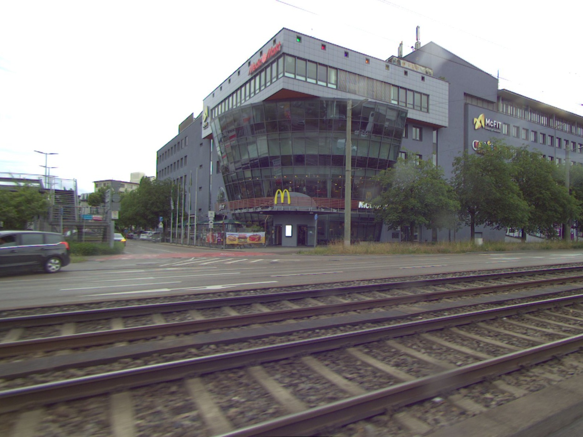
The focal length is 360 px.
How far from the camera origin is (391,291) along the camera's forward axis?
8334mm

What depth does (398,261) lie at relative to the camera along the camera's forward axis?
1631cm

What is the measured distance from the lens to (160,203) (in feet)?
176

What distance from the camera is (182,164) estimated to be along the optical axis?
6836 centimetres

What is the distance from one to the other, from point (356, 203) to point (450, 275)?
92.6 ft

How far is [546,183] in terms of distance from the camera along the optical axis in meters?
35.9

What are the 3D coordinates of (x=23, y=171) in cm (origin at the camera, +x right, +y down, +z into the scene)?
(-2078, -352, 2857)

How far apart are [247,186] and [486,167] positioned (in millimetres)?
29439

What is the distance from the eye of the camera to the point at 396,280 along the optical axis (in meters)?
9.18

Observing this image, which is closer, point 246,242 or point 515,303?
point 515,303

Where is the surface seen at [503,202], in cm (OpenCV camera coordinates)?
(1916, -142, 3189)

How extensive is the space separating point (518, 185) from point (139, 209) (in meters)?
48.2

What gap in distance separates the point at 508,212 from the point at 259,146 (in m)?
26.3

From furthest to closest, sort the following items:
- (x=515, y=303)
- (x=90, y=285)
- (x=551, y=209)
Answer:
(x=551, y=209) > (x=90, y=285) > (x=515, y=303)

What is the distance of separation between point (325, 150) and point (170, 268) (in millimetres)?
28400

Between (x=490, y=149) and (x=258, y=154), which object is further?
(x=258, y=154)

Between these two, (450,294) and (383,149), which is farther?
(383,149)

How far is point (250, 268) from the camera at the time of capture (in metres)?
13.6

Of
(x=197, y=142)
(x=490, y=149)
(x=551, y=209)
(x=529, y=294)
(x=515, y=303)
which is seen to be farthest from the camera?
(x=197, y=142)

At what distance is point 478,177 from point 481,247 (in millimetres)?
7037

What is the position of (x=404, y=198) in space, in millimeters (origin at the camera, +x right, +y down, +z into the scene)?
(9329, -1617, 29247)

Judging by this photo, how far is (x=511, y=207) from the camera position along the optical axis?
31751mm

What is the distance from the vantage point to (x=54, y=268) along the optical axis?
1457 centimetres
